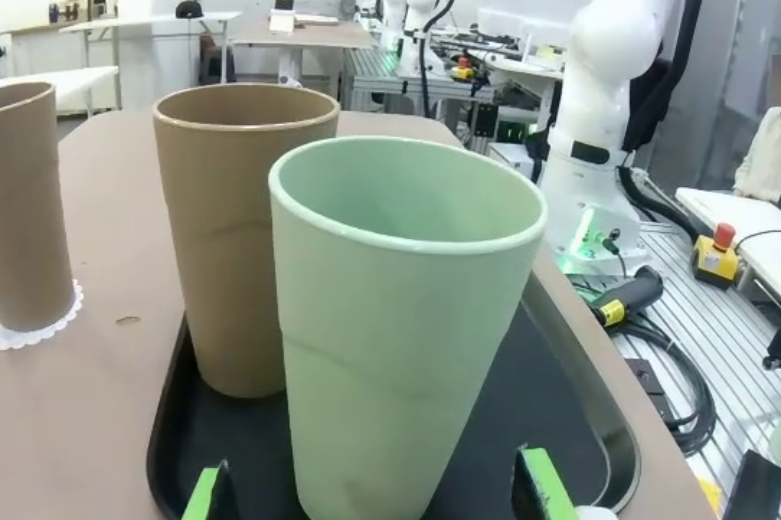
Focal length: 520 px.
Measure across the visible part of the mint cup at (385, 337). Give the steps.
Physical size ≈ 7.1 cm
Edges: (283, 345), (507, 328)
Size in pixels = sqrt((507 - 283)^2 + (345 - 328)^2) = 225 px
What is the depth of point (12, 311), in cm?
29.9
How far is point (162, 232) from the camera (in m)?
0.440
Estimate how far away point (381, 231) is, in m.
0.208
